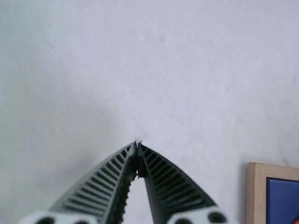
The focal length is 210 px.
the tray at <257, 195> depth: 0.153 m.
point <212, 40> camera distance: 0.178 m.
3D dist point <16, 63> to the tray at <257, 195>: 0.199 m.
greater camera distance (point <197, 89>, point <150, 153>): Point <197, 89>.
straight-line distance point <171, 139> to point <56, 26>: 0.123 m.
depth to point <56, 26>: 0.163 m.
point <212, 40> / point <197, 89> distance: 0.046 m.
